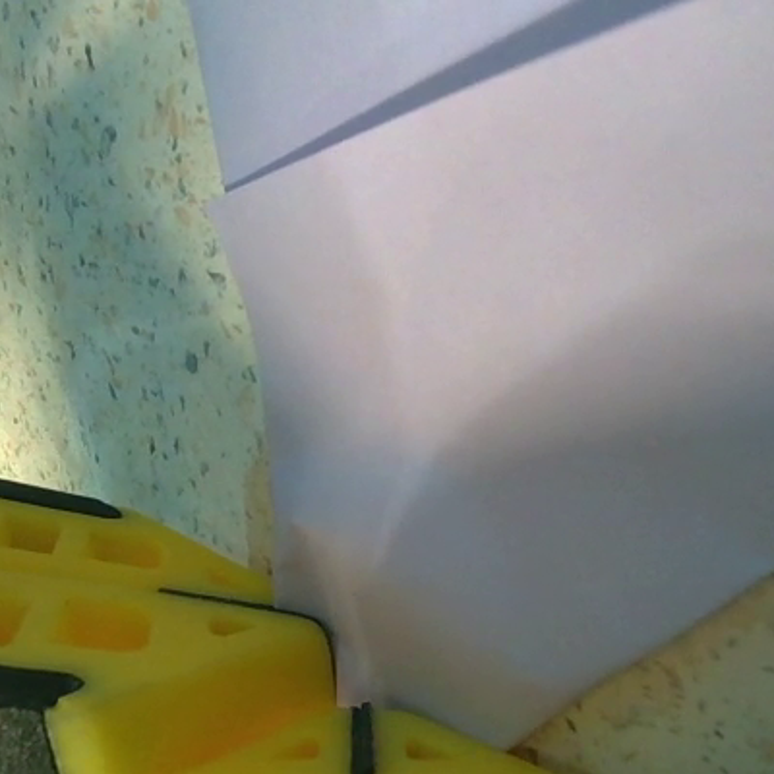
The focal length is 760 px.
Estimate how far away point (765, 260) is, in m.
0.048
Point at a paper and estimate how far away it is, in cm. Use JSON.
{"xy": [608, 320], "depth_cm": 5.7}
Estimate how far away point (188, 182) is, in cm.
10.0
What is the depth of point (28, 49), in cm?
12.8
